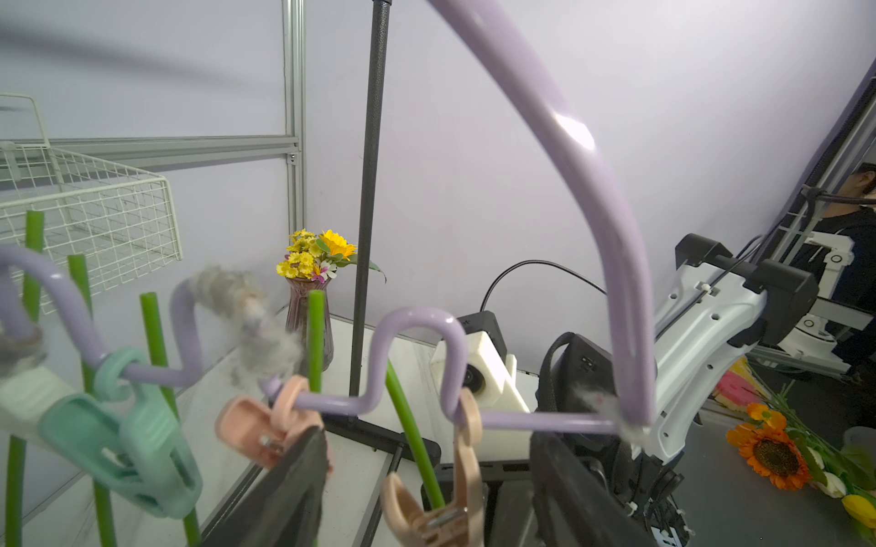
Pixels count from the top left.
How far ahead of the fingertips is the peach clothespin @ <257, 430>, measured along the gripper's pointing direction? 0.6 centimetres ahead.
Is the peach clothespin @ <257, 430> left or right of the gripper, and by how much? Estimate: 5.8 centimetres left.
